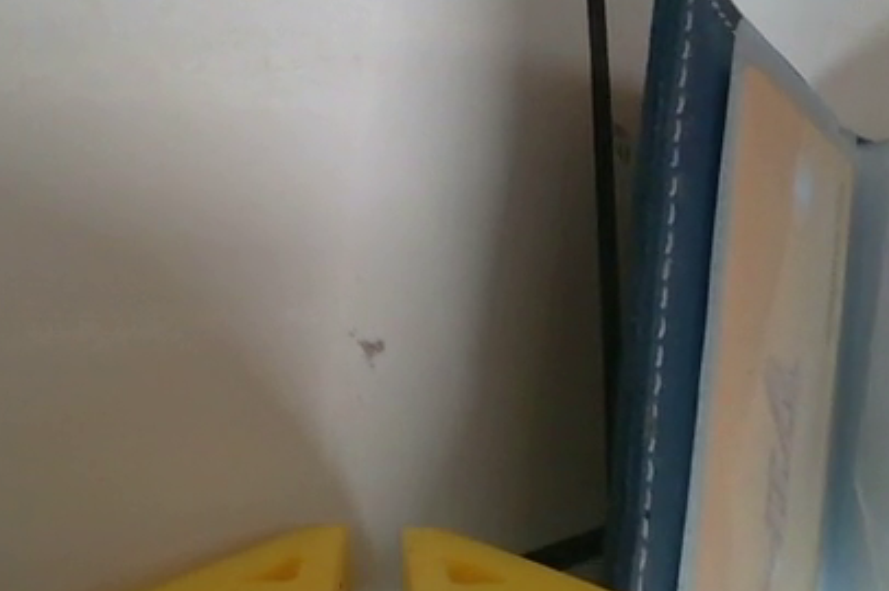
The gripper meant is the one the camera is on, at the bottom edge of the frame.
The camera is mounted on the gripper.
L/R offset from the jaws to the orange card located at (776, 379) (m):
0.053 right
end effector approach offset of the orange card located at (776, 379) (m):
0.026
